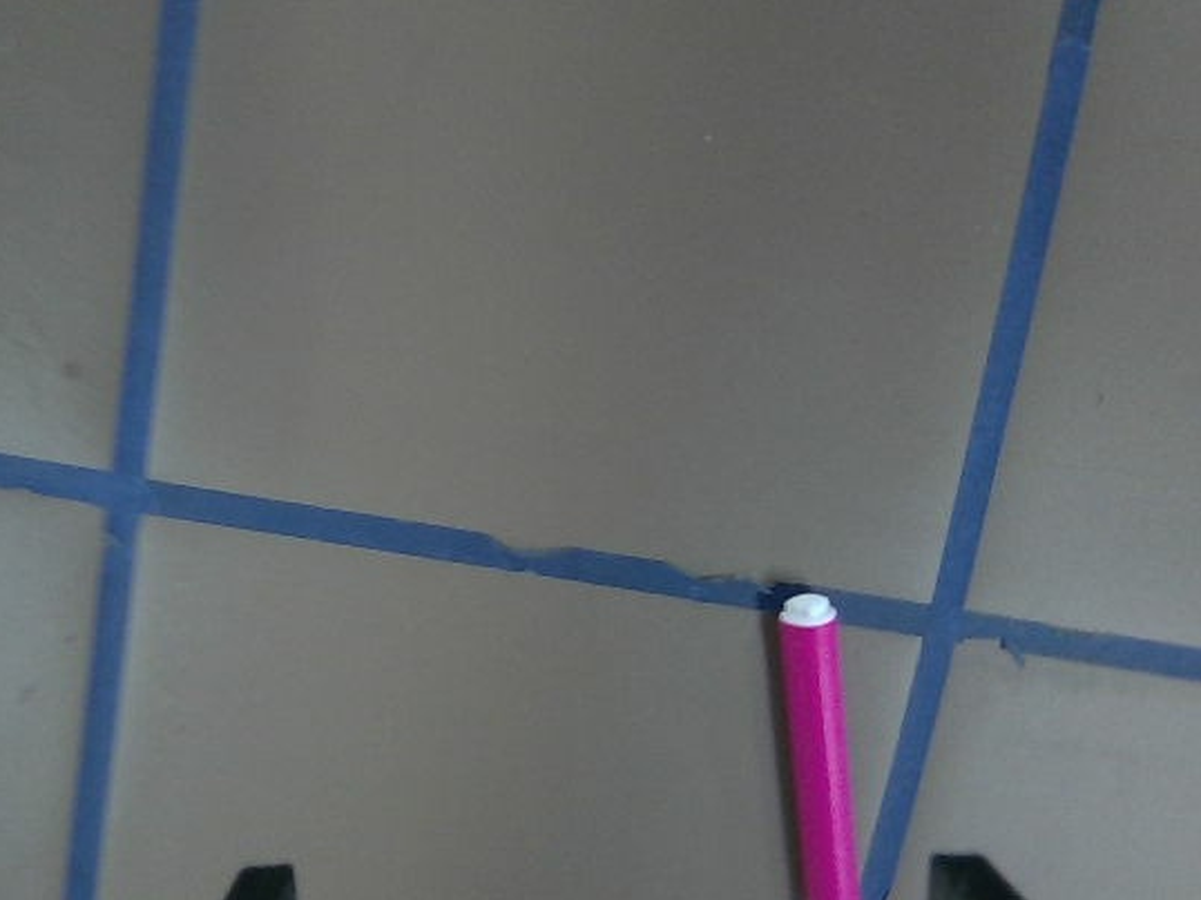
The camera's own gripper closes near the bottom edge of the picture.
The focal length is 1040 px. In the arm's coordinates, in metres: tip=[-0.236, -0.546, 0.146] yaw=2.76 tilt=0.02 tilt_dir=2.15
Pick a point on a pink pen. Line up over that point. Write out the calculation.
Pink pen: pixel (809, 617)
Going straight down, the gripper lands at: (562, 647)
Offset right in the image ~ 0.068 m
Offset up in the image ~ 0.010 m
Image right, in the arm's axes = (cos(yaw), sin(yaw)) = (cos(2.76), sin(2.76)) = (-0.928, 0.372)
Image up, in the arm's axes = (-sin(yaw), cos(yaw)) = (-0.372, -0.928)
Move = offset right * image right + offset up * image up = 0.068 * (-0.928, 0.372) + 0.010 * (-0.372, -0.928) = (-0.067, 0.016) m
New position = tip + move = (-0.236, -0.546) + (-0.067, 0.016) = (-0.303, -0.530) m
Distance to move = sqrt((-0.067)**2 + 0.016**2) = 0.069 m
Lined up to begin with (within 0.02 m)? 0.069 >= 0.02, so no
